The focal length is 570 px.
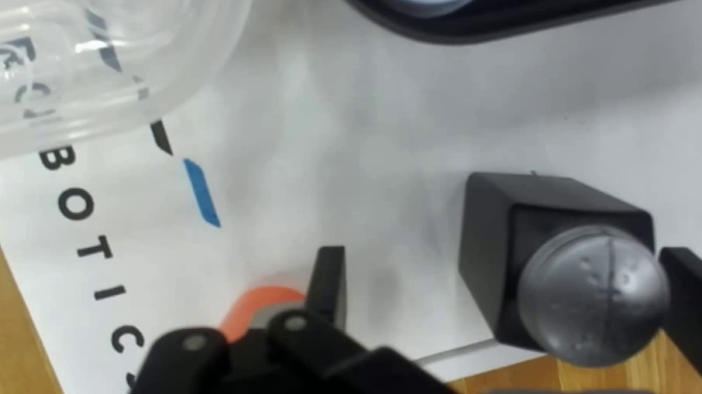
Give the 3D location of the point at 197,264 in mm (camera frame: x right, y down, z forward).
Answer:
(-49, 22, 186)

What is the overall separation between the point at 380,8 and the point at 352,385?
3.29 inches

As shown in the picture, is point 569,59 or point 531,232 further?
point 569,59

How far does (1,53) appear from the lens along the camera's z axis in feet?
0.558

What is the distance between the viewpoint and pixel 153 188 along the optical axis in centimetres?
18.0

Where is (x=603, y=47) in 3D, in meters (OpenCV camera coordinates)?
(0.079, -0.047, 0.173)

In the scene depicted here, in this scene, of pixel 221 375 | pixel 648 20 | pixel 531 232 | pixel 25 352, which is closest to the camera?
pixel 221 375

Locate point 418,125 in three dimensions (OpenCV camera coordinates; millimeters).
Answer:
(21, -22, 175)

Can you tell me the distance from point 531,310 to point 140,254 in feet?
0.407

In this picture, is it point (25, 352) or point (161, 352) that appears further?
point (25, 352)

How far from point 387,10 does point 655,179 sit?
0.367 ft

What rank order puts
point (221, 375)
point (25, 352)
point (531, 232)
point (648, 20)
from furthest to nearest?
point (25, 352) → point (648, 20) → point (531, 232) → point (221, 375)

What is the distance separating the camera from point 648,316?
0.383 feet

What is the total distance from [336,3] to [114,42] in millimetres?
65

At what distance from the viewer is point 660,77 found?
6.88 inches

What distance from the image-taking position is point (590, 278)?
0.117 m

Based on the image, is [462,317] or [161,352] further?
[462,317]

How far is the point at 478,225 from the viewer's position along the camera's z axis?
16.0 cm

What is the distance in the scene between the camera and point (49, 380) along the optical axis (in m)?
0.326

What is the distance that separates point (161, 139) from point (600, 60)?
0.452 ft

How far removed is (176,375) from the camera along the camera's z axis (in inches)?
3.95

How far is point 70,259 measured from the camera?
189mm

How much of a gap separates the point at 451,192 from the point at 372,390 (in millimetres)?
101
